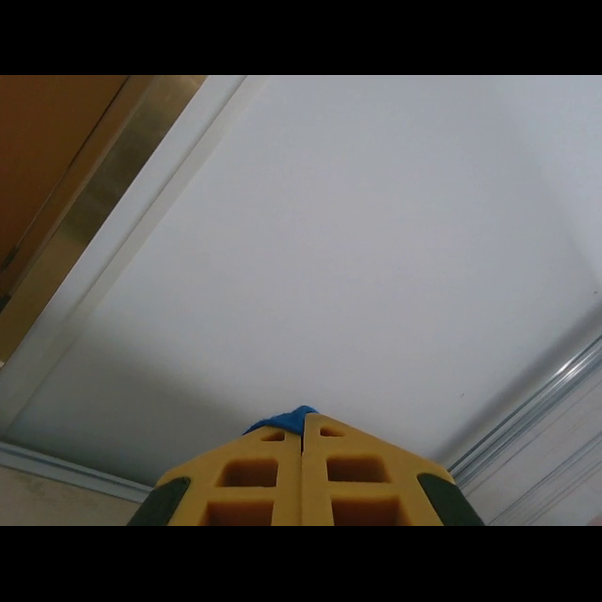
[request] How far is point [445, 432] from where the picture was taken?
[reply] 98.3 cm.
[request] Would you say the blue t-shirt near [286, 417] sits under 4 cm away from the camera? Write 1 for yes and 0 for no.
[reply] 0
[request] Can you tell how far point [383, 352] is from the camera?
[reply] 79.8 cm.
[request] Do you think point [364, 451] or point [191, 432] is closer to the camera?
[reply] Point [364, 451].
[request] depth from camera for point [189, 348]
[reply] 68.8 cm.
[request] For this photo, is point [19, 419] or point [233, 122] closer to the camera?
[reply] Point [233, 122].
